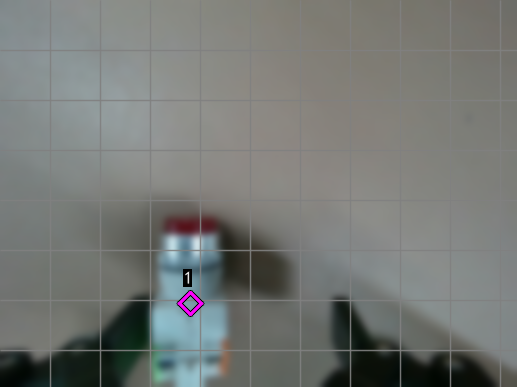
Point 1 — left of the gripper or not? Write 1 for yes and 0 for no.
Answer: 1
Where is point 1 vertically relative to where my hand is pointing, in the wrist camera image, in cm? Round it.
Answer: 2cm up
